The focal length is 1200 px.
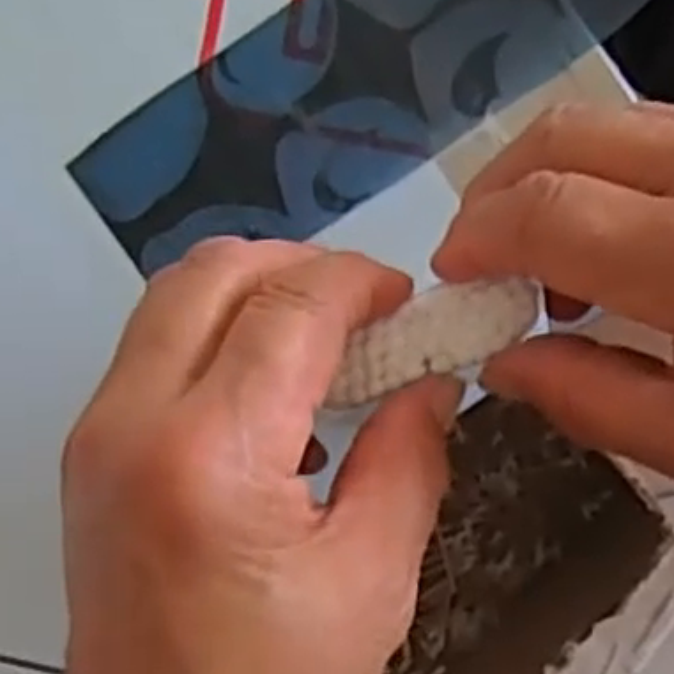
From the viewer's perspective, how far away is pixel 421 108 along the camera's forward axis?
341mm

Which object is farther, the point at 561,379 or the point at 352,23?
the point at 352,23

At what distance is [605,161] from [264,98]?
0.14 meters

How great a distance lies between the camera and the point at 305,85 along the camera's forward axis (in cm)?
34.5

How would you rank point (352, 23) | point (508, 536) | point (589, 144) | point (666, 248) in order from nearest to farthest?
point (666, 248) < point (589, 144) < point (352, 23) < point (508, 536)

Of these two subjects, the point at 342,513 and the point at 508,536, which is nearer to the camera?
the point at 342,513

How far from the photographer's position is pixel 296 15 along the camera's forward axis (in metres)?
0.34

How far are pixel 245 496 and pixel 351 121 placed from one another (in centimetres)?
15.6

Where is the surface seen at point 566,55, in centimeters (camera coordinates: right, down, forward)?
(6.6, -8.1, 33.6)

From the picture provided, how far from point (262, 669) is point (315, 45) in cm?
18.8

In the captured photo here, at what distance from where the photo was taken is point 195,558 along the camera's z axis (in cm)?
21.9

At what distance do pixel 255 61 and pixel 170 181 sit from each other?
0.141 feet

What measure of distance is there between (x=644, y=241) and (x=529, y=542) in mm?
581

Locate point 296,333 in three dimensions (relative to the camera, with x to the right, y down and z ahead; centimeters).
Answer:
(-0.8, -0.1, 23.5)

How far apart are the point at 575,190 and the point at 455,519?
571 mm

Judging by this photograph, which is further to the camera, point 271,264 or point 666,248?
point 271,264

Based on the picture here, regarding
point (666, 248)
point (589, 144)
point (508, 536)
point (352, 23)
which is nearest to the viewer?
point (666, 248)

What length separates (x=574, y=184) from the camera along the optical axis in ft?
0.76

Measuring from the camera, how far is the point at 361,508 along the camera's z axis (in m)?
0.24

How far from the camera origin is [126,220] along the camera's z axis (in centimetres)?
35.1

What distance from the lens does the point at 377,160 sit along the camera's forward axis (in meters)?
0.34

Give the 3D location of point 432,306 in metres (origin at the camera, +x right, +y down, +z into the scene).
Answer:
(0.022, -0.007, 0.272)

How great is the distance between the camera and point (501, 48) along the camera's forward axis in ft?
1.10
